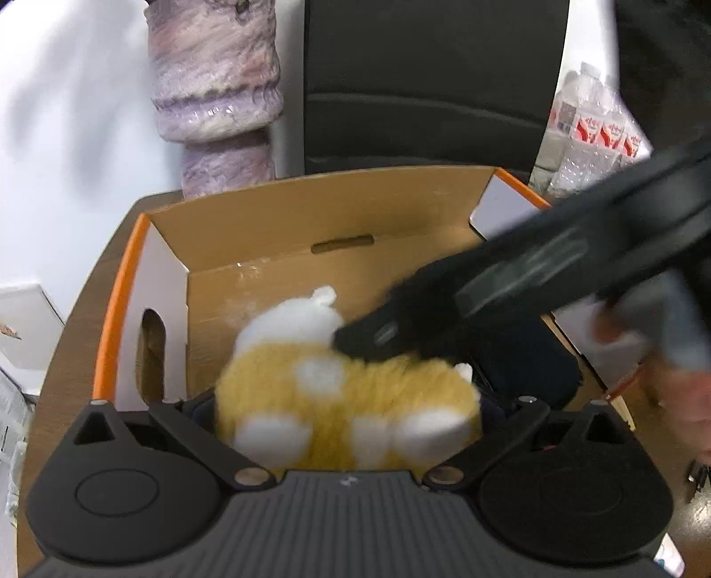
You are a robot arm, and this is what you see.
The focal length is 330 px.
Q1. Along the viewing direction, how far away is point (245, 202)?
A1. 24.0 cm

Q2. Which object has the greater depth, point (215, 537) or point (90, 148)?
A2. Point (90, 148)

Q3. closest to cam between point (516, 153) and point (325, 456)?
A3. Point (325, 456)

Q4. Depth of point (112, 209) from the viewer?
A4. 40.5 cm

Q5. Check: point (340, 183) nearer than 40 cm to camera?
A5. Yes

